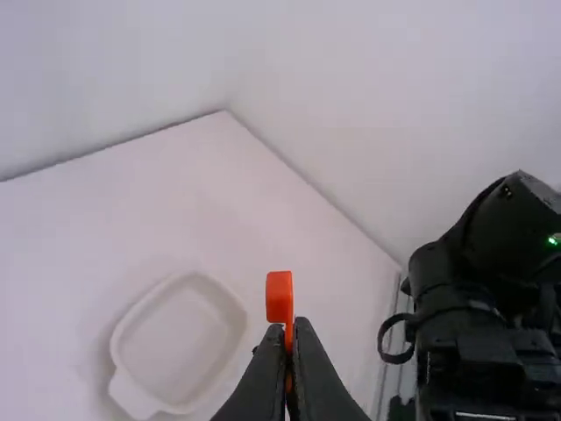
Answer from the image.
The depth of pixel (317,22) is 80 cm.
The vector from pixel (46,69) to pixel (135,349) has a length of 37 cm.
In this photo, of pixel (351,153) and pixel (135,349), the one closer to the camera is pixel (135,349).
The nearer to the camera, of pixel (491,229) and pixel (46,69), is pixel (491,229).
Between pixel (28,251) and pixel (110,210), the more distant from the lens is pixel (110,210).
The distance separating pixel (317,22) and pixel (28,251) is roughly 74 cm.
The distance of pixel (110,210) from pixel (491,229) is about 53 cm.
